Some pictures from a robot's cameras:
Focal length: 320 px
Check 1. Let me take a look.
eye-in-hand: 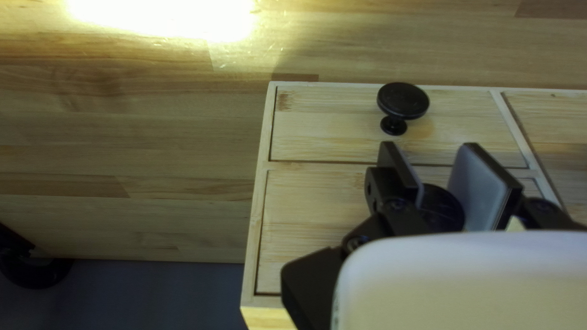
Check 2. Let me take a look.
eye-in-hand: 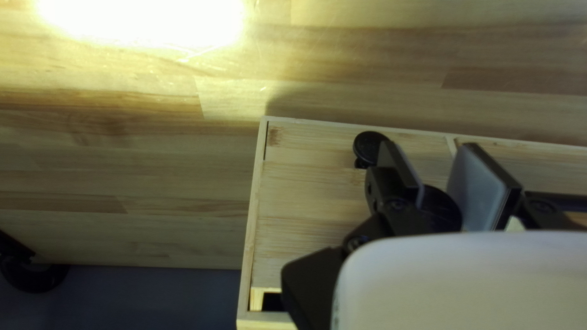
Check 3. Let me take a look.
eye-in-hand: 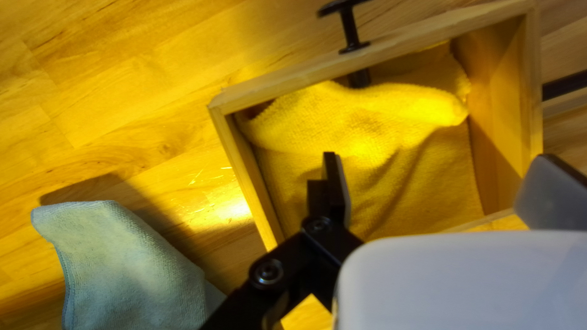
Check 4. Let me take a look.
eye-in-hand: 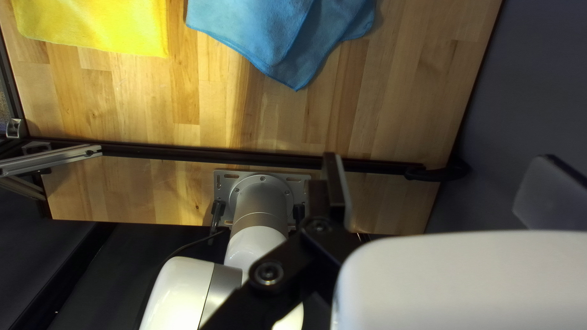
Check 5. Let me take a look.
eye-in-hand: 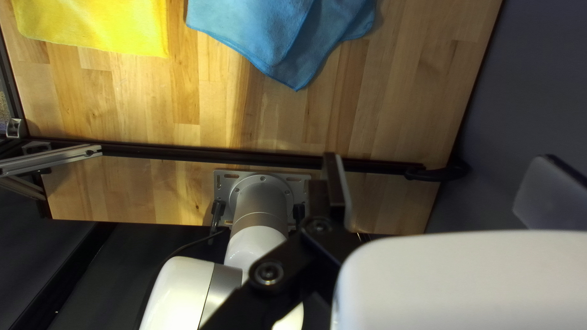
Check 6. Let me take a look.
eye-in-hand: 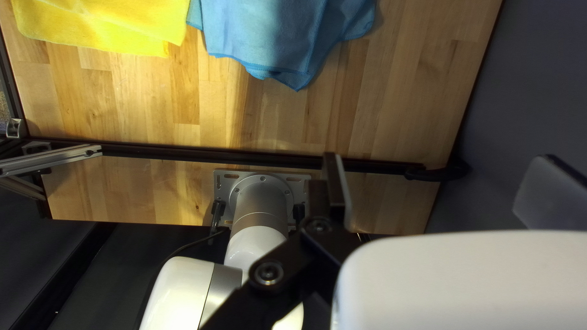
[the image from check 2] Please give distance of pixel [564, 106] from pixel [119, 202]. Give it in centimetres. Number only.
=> 48.2
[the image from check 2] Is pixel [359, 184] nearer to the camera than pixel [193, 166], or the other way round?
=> pixel [359, 184]
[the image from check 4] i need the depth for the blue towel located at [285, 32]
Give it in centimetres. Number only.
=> 49.2
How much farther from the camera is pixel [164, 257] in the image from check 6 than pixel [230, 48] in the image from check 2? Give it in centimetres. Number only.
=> 73.0
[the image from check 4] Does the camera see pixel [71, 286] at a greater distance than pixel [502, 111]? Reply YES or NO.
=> YES
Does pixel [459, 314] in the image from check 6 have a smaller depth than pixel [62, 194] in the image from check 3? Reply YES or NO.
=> YES
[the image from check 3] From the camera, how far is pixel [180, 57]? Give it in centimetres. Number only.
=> 27.9
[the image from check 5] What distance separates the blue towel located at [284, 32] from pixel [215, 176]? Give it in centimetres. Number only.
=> 28.3
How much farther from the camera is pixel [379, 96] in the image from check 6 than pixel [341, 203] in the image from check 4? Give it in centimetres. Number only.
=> 46.7
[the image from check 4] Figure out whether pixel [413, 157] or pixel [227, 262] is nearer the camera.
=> pixel [227, 262]
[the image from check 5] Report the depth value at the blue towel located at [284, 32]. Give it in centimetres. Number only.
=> 49.1
